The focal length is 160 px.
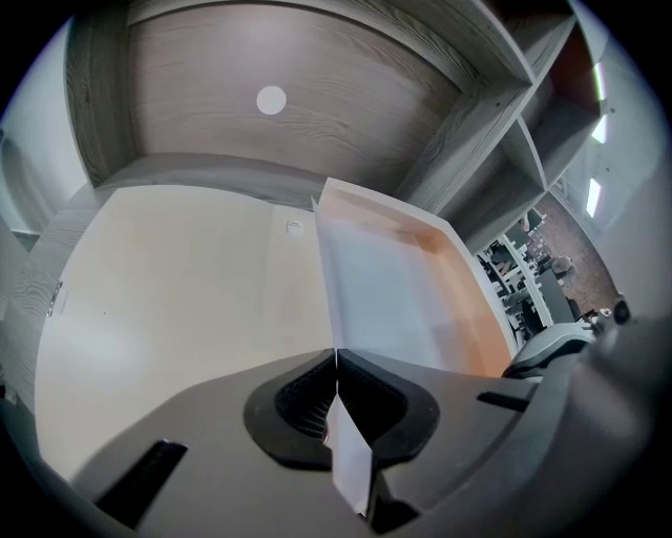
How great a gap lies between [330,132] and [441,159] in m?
0.20

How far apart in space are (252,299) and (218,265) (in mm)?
45

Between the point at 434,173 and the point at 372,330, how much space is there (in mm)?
287

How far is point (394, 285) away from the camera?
0.19 meters

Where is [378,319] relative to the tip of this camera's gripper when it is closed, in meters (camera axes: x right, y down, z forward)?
(0.036, -0.003, 0.044)

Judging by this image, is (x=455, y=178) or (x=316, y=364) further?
(x=455, y=178)

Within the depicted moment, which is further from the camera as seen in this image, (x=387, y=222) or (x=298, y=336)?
(x=387, y=222)

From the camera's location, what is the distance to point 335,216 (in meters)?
0.21

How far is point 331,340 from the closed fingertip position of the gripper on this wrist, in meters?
0.03

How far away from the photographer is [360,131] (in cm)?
23.0

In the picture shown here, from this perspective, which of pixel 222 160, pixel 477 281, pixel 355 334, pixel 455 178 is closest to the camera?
pixel 355 334

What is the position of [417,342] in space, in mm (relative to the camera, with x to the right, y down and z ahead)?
(91, 79, 154)

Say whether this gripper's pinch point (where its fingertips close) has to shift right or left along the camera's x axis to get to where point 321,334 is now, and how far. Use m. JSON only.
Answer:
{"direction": "left", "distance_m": 0.019}

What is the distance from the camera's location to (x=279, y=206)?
18.9cm

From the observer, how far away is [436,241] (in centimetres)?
23.6

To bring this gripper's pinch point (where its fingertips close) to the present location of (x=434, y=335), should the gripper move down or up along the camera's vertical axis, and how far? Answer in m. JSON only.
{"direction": "down", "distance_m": 0.026}

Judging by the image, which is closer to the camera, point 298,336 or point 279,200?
point 298,336

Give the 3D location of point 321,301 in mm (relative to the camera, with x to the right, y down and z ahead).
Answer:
(-12, 28, 144)

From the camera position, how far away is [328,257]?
0.576 ft

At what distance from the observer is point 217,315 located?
0.332ft

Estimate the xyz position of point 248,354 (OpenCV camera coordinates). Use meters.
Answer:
(-0.062, 0.060, 0.097)

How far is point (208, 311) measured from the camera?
99mm

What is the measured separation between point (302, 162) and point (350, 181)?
0.343ft

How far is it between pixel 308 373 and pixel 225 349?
0.07 metres

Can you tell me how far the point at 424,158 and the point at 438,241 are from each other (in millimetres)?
177

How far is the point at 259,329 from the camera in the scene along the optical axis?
110 mm

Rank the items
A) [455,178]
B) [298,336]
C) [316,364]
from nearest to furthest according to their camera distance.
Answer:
[316,364] < [298,336] < [455,178]
